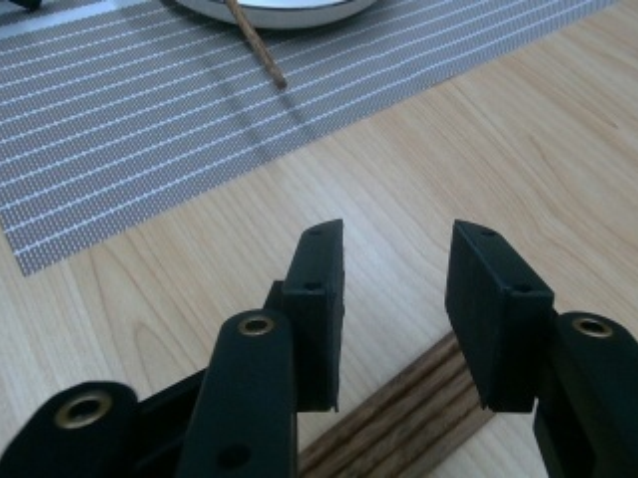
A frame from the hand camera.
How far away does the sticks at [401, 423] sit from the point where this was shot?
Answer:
157 mm.
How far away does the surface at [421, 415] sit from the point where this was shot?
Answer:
159 mm.
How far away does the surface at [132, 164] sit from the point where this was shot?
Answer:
216 mm.
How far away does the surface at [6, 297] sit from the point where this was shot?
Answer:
180 mm.
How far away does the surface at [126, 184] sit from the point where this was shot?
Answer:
210 mm.
